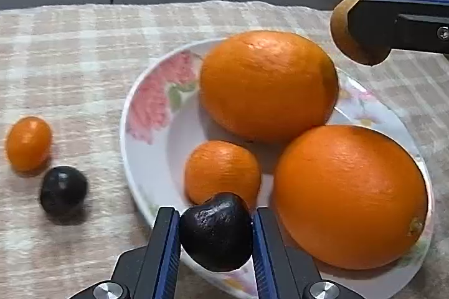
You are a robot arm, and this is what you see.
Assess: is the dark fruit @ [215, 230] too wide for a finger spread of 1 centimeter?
Yes.
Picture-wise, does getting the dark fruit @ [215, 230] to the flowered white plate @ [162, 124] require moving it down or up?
Up.
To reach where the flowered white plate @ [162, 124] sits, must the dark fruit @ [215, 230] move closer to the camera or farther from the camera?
Farther.
